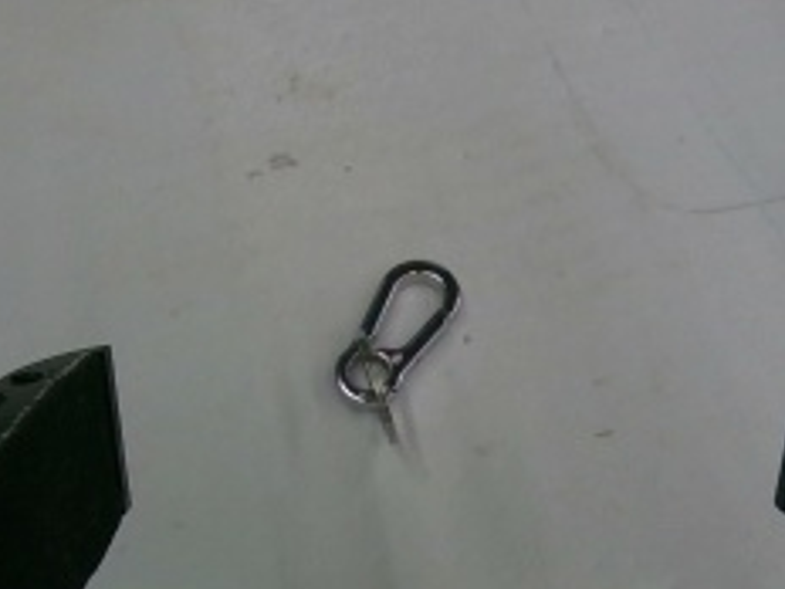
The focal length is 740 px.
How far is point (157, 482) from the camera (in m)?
0.191
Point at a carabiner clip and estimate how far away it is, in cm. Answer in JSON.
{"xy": [400, 357], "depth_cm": 20.1}
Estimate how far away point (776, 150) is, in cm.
23.3
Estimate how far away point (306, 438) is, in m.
0.195
